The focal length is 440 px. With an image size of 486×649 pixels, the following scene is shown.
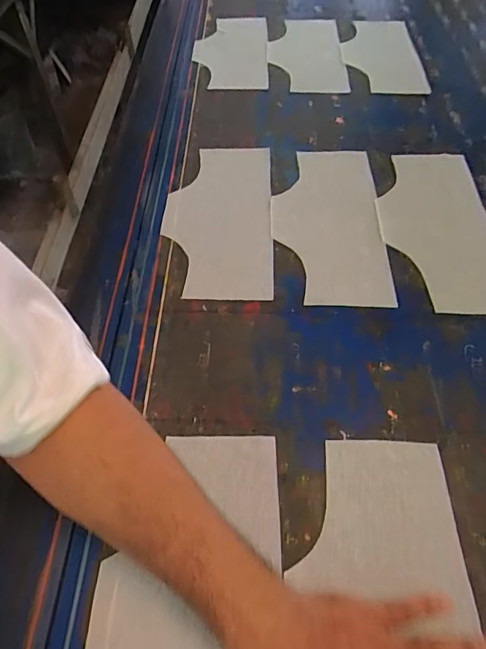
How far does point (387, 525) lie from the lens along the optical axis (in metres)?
0.387

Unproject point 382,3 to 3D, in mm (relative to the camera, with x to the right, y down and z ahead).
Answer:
(330, -762, 1041)

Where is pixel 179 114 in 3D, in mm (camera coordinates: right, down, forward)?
(-116, -386, 807)

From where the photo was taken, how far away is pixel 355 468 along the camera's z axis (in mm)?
416

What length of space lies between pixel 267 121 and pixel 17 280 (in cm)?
59.7

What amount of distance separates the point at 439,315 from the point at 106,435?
400mm

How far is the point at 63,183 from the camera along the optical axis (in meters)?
0.580

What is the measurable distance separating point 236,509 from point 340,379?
172 millimetres

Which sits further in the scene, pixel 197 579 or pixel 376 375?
pixel 376 375

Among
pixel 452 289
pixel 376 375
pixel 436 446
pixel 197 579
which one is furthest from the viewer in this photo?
pixel 452 289

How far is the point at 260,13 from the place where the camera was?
97.6cm

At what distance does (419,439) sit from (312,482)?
4.55 inches

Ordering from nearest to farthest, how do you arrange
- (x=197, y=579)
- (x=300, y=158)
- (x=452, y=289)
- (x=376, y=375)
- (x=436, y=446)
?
(x=197, y=579) → (x=436, y=446) → (x=376, y=375) → (x=452, y=289) → (x=300, y=158)

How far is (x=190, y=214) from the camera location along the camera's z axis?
2.062ft

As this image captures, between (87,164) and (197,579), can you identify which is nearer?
(197,579)

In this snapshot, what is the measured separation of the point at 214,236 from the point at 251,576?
0.423 meters

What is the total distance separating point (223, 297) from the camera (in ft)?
1.755

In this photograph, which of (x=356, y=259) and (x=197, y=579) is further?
(x=356, y=259)

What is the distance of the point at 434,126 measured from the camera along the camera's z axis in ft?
2.318

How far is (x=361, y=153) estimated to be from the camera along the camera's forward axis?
68.4 cm

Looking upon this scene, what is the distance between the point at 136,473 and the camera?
298 mm

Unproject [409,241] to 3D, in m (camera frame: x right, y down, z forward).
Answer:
(0.217, -0.108, 0.570)

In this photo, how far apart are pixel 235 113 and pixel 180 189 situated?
0.220 metres
